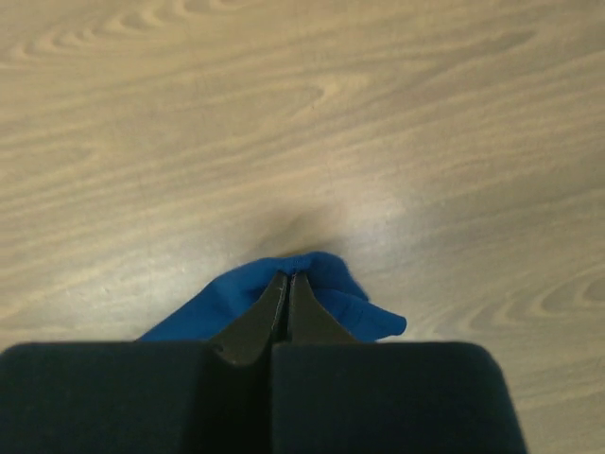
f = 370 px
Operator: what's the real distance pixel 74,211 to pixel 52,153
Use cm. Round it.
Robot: Approximately 4 centimeters.
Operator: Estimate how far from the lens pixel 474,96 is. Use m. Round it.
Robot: 0.23 meters from the camera.
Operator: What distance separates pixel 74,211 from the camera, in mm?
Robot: Depth: 234 millimeters.
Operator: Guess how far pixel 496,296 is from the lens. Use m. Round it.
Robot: Close to 0.22 meters.
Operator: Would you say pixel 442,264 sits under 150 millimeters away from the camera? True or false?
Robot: false
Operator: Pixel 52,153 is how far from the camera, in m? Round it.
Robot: Roughly 0.24 meters.
